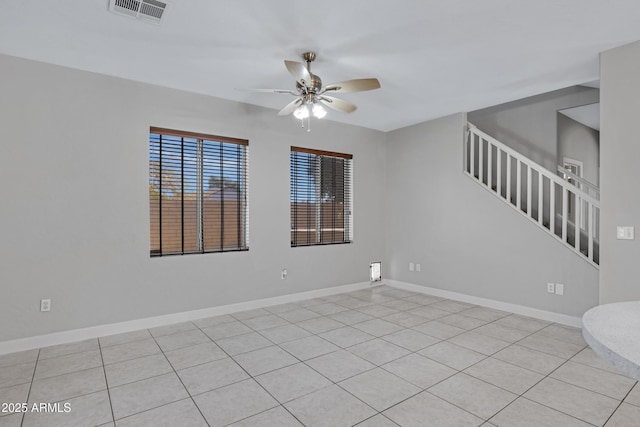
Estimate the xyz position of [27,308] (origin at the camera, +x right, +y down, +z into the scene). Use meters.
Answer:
(-2.68, 0.87, 3.08)

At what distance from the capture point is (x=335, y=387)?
7.97 ft

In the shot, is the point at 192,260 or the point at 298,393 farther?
the point at 192,260

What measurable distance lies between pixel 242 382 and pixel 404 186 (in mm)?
4049

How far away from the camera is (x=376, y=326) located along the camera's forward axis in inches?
147

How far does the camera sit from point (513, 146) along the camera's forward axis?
5.45 metres

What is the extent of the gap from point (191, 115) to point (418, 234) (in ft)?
12.2

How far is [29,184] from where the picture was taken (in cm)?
310

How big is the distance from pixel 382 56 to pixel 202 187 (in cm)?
251

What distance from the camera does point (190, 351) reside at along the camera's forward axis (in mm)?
3045

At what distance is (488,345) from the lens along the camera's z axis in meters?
3.20

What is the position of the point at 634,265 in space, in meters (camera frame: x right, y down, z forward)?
(2.65, 0.44, 2.83)

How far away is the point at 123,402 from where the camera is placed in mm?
2227

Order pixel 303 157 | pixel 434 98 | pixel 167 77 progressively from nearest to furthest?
pixel 167 77 → pixel 434 98 → pixel 303 157

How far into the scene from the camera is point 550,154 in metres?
5.05

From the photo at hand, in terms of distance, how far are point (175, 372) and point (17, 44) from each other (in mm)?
3038

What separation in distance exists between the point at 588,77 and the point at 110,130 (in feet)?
16.4

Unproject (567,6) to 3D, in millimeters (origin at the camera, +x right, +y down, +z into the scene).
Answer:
(1720, -1439, 2336)

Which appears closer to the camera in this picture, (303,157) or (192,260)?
(192,260)

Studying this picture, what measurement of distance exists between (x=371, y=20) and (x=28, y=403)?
11.7 feet

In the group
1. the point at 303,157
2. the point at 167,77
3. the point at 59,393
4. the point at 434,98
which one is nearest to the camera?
the point at 59,393

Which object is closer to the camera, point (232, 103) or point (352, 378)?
point (352, 378)

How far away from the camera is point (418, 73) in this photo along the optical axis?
3443 mm
